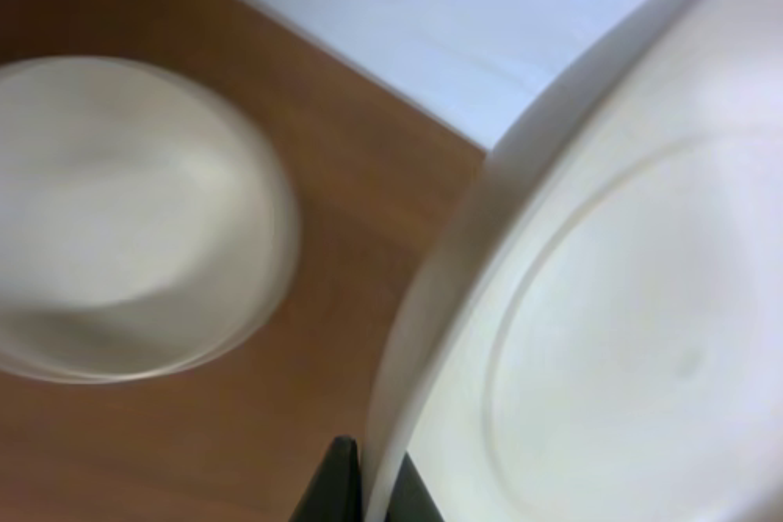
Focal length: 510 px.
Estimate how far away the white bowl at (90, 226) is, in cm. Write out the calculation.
Physical size ≈ 20.3 cm
Edges: (89, 58), (89, 381)
Size in pixels = 381 - 58 = 323 px
Depth = focal length × physical size / size in pixels = 510 × 20.3 / 323 = 32.1 cm
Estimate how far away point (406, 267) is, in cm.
45.4
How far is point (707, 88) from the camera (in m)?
0.11
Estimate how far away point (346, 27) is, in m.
0.45
